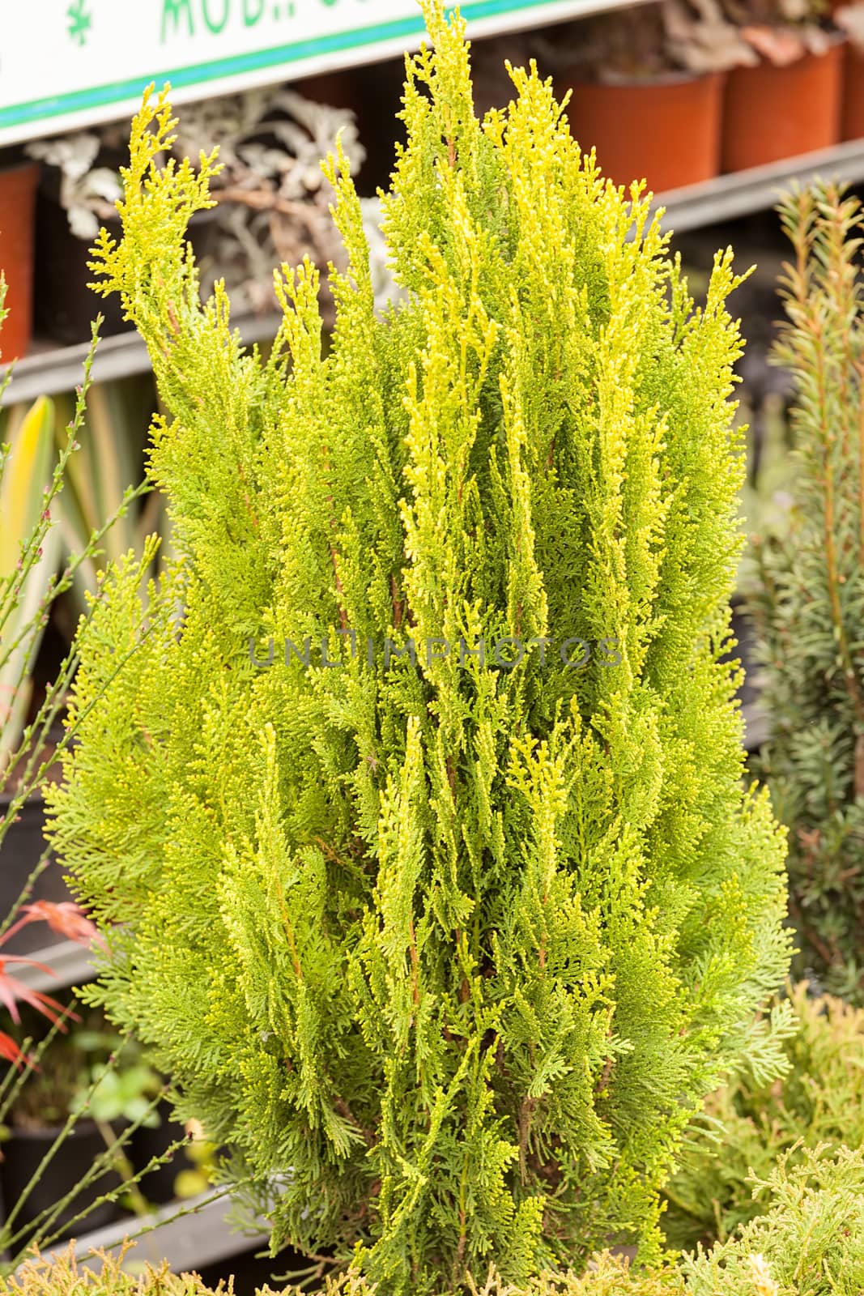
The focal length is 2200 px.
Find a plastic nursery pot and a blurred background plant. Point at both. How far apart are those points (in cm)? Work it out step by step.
Plastic nursery pot: pixel (650, 127), depth ≈ 180.6 cm
Blurred background plant: pixel (244, 191), depth ≈ 161.5 cm
Difference in the image plane ≈ 33.0 cm
Depth difference = 180.6 - 161.5 = 19.1 cm
Total distance = sqrt(difference in the image plane^2 + depth difference^2) = sqrt(33.0^2 + 19.1^2) = 38.1 cm
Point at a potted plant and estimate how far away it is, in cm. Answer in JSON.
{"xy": [468, 783], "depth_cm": 113.0}
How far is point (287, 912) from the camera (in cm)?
113.2
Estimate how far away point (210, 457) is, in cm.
116.7
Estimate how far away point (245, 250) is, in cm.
163.7
